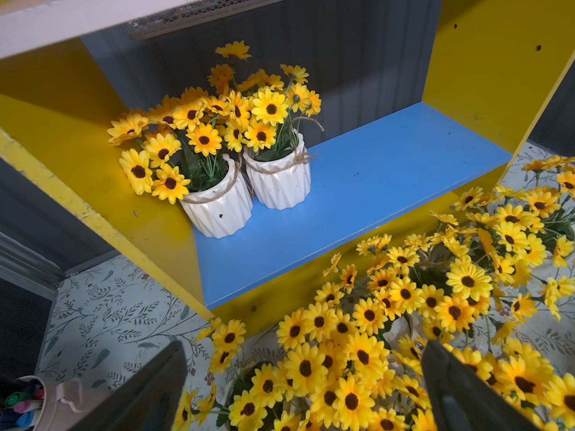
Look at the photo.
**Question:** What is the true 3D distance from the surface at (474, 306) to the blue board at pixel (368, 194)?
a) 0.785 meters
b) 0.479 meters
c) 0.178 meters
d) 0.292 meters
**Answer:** c)

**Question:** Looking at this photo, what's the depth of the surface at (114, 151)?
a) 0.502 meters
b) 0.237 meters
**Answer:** b)

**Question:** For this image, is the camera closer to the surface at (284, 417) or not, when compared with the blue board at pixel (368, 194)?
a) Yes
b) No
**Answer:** a)

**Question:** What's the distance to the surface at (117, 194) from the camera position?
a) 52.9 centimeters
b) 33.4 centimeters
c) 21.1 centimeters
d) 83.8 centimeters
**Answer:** c)

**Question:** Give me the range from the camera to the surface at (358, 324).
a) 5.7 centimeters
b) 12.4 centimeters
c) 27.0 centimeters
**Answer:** c)

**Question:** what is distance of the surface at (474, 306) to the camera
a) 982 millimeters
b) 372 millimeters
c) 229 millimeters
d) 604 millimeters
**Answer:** c)

